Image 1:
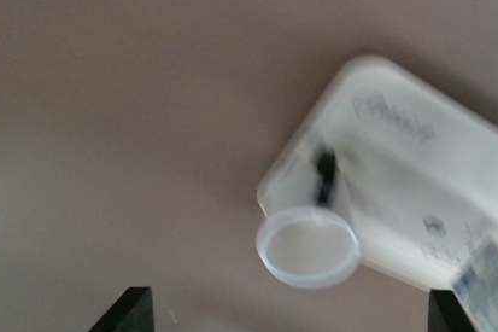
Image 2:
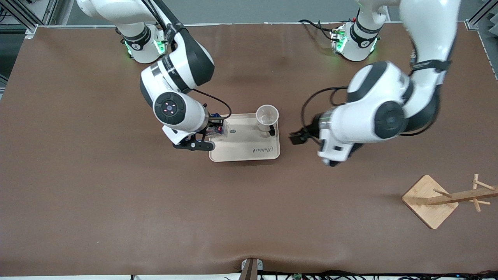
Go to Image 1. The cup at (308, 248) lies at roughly 45.9cm from the camera.
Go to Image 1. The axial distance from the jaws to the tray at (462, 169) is 33.9cm.
